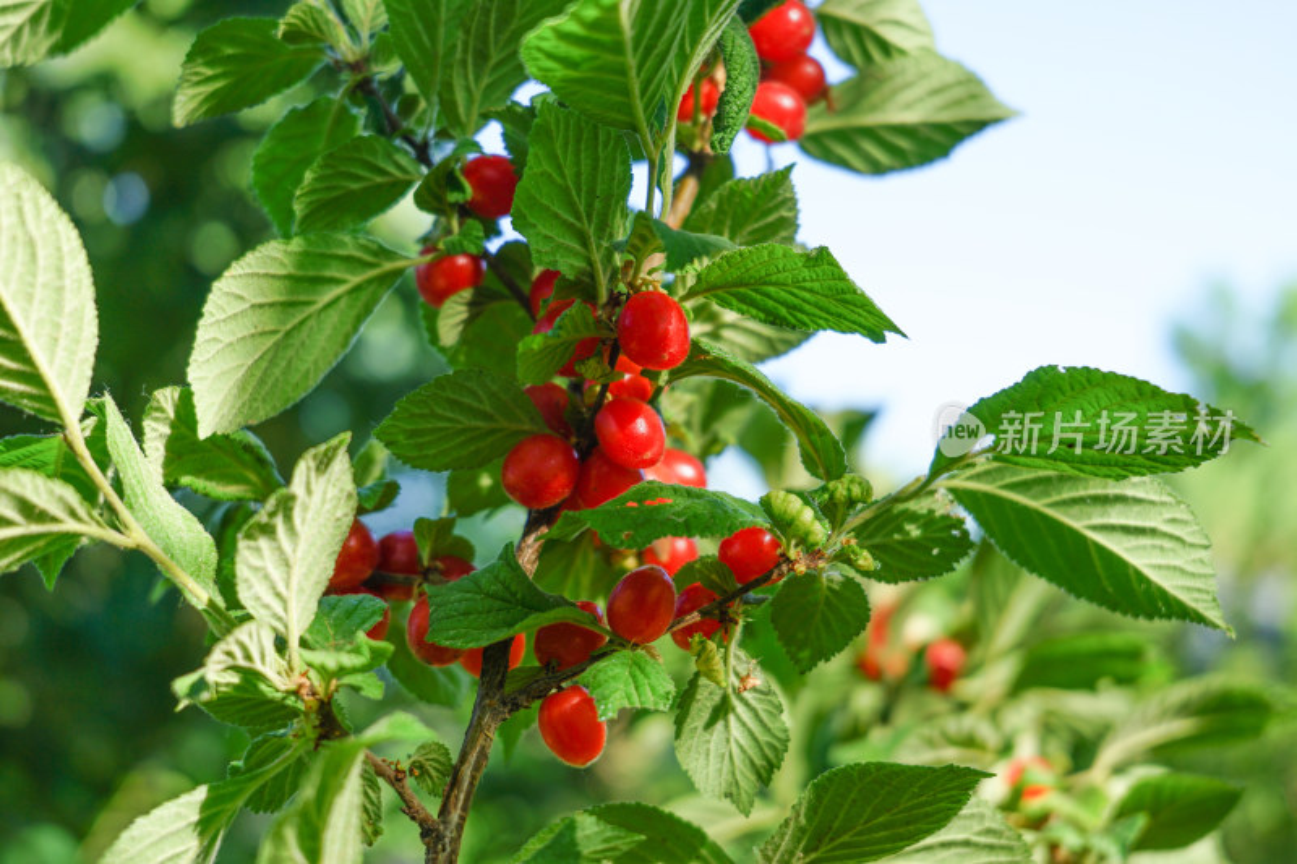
* **the green leaf at (1101, 425) z-depth:** 22.8 cm
* **viewer distance to the glossy red fruit at (573, 727):** 25.0 cm
* **the point at (321, 127) camera distance:** 31.3 cm
* **depth of the point at (55, 229):** 21.4 cm
